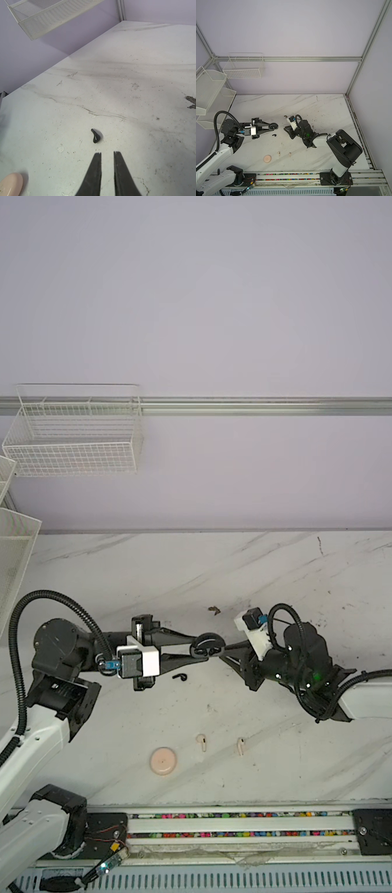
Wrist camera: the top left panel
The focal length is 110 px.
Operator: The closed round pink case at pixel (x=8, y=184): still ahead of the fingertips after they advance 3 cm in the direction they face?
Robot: Yes
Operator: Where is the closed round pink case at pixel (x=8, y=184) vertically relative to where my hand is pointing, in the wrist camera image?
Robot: 13.5 cm down
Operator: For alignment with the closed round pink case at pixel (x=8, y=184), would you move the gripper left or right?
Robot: Left
